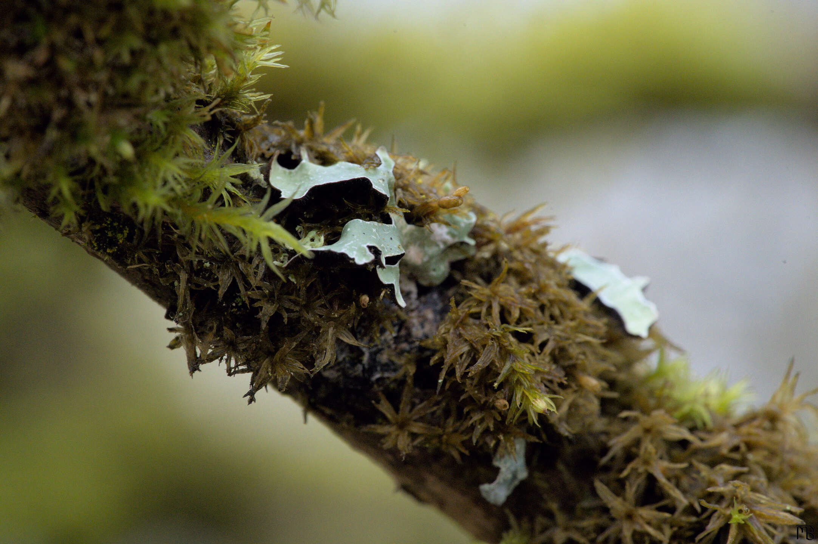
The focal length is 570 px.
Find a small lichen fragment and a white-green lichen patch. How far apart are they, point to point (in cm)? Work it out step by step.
Small lichen fragment: at (333, 175), depth ≈ 4.7 cm
White-green lichen patch: at (380, 235), depth ≈ 4.5 cm
Gap across the image ≈ 0.6 cm
Depth gap = 4.7 - 4.5 = 0.2 cm
Straight-line distance = sqrt(gap across the image^2 + depth gap^2) = sqrt(0.6^2 + 0.2^2) = 0.6 cm
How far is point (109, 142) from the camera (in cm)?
3.6
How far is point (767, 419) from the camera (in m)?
0.065
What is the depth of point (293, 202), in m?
0.046
